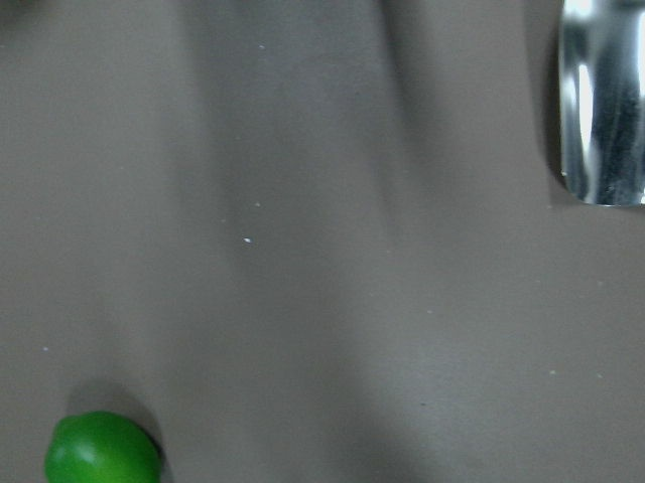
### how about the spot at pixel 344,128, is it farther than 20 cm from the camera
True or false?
true

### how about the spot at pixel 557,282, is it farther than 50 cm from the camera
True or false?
false

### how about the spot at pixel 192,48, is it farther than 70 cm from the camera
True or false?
false

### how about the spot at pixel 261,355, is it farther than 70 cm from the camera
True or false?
false

